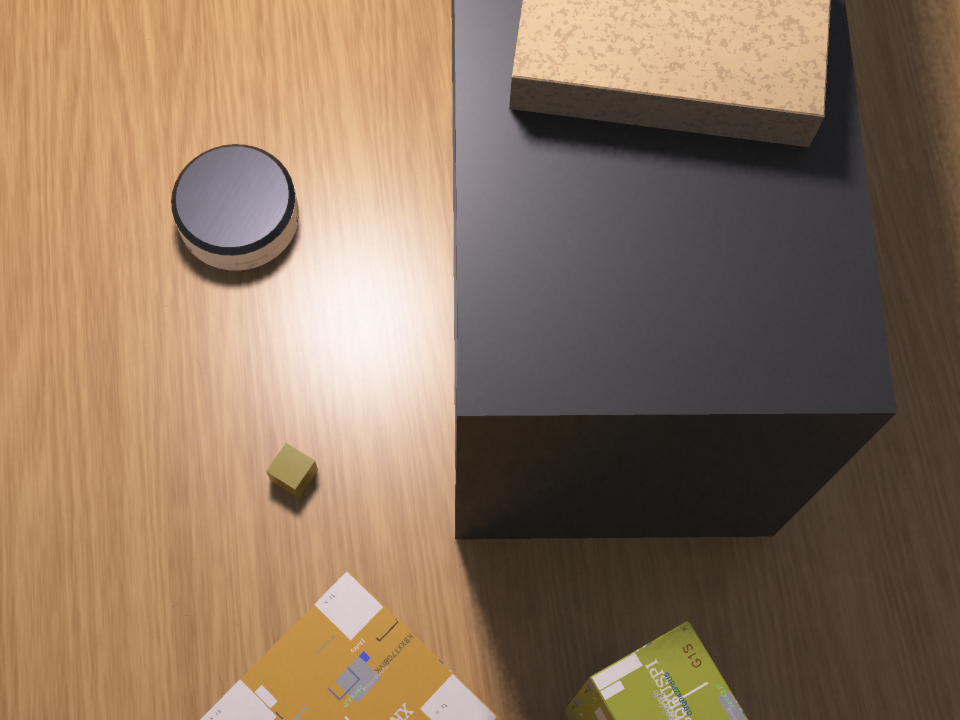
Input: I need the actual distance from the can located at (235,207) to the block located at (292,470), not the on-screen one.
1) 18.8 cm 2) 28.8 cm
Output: 1
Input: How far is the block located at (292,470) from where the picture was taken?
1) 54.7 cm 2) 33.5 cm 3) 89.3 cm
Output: 3
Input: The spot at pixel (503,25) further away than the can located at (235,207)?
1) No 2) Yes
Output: 1
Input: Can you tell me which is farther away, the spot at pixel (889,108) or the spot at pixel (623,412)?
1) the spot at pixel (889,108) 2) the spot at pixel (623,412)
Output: 1
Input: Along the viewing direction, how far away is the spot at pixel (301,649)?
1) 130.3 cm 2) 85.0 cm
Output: 2
